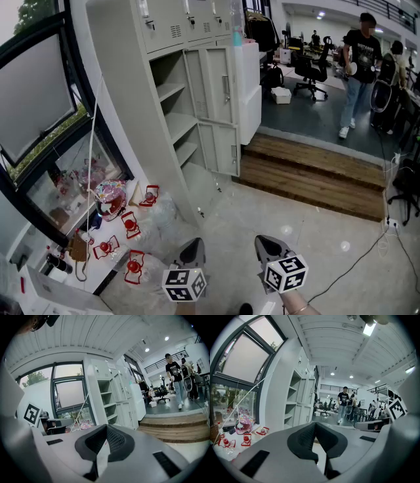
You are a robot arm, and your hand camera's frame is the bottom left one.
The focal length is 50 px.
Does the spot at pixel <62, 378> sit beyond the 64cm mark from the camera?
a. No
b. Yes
b
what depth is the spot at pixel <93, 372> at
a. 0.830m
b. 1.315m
a
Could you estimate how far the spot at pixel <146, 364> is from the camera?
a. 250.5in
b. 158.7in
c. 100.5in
b
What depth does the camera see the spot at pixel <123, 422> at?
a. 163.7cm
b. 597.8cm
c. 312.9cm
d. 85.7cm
d
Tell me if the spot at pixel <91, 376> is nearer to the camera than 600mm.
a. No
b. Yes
a
